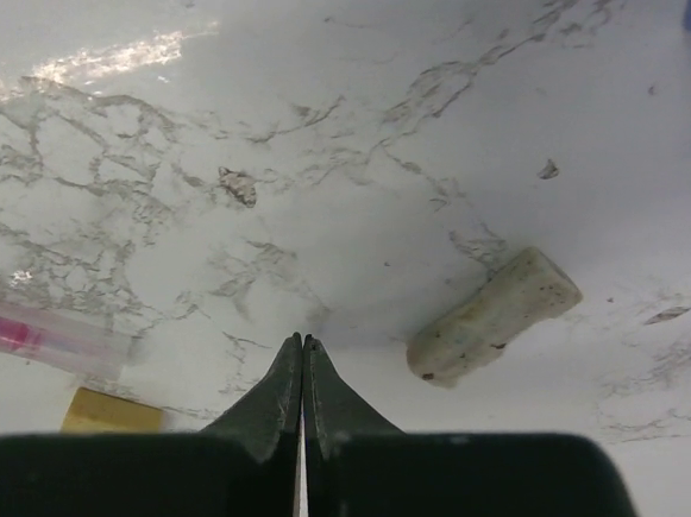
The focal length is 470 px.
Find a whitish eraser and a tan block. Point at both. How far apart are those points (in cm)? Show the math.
Whitish eraser: at (495, 315), depth ~ 14.0 cm
Tan block: at (108, 411), depth ~ 16.6 cm
Difference across the image ~ 13.3 cm
Depth difference = 16.6 - 14.0 = 2.6 cm
Straight-line distance = sqrt(difference across the image**2 + depth difference**2) = sqrt(13.3**2 + 2.6**2) = 13.6 cm
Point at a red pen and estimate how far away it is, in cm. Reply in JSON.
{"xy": [13, 330], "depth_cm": 14.1}
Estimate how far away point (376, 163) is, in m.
0.119
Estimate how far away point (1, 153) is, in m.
0.113
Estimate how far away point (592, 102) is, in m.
0.112
